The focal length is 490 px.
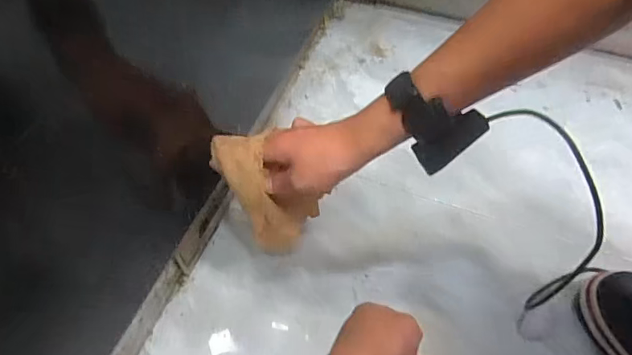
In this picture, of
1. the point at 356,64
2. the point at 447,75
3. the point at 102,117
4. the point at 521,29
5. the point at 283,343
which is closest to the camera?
the point at 521,29

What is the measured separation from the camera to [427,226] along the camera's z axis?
2.092ft

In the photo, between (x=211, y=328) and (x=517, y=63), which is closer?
(x=517, y=63)

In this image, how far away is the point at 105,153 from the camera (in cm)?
62.7

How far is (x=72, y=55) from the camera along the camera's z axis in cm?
55.1

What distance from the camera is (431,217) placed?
2.126ft

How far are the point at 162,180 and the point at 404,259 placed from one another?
329 millimetres

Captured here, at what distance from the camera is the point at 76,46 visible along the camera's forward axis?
54.7 centimetres

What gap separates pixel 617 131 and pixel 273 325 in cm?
57.6

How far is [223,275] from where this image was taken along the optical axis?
592 millimetres

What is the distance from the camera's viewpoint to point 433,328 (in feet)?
1.83

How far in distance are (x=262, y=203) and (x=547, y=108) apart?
515mm

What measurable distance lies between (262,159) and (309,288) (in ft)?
0.64

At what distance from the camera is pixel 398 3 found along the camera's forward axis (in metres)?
0.90

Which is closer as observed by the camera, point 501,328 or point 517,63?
point 517,63

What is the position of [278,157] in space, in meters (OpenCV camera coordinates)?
(-0.035, -0.019, 0.462)

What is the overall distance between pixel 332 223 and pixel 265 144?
201mm

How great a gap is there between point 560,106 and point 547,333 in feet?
1.25

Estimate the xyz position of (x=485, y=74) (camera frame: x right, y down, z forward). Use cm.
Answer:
(13.2, -8.1, 38.1)

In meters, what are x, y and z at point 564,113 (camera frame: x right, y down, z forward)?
(0.387, -0.100, 0.760)

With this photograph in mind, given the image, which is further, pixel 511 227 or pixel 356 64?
pixel 356 64

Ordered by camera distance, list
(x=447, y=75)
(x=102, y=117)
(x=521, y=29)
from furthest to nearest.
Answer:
(x=102, y=117)
(x=447, y=75)
(x=521, y=29)

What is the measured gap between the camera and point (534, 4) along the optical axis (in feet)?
1.13
